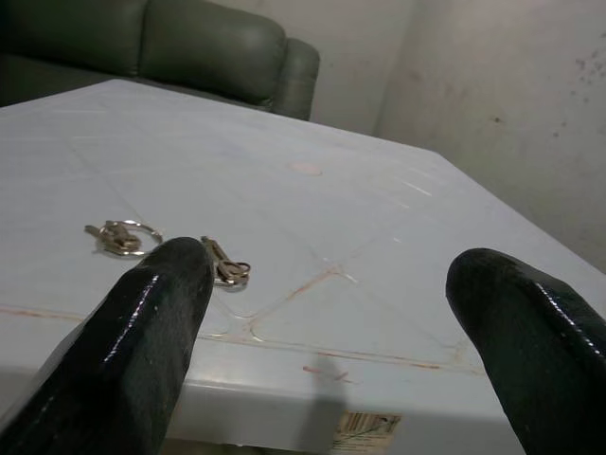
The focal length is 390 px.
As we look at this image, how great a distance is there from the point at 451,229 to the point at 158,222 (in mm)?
338

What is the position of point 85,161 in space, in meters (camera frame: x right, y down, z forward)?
(-0.219, -0.063, 0.372)

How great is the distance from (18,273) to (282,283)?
0.506 feet

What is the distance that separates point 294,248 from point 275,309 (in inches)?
3.40

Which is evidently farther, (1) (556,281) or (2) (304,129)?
(2) (304,129)

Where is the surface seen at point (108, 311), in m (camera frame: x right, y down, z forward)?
(-0.035, 0.015, 0.065)

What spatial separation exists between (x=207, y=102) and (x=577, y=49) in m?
0.771

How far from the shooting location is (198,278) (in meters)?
0.091

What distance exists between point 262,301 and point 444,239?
26.4 cm

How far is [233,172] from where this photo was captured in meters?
0.454

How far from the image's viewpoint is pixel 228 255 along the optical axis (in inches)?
11.08

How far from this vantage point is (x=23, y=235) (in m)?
0.240

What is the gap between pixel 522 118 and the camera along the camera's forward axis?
2.861 ft

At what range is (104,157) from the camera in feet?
1.287

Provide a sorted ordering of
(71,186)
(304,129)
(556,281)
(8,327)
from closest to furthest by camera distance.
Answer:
1. (556,281)
2. (8,327)
3. (71,186)
4. (304,129)

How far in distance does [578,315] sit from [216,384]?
0.157m

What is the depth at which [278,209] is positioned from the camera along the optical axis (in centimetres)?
38.6

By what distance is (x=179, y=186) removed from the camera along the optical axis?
14.81 inches

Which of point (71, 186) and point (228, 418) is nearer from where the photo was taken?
point (228, 418)

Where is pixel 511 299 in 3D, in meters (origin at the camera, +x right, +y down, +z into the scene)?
(0.041, 0.015, 0.077)

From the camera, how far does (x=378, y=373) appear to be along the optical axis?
213 millimetres

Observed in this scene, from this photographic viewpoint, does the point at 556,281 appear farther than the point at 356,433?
No

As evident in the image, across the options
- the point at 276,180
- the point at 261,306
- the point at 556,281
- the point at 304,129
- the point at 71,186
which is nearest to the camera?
the point at 556,281
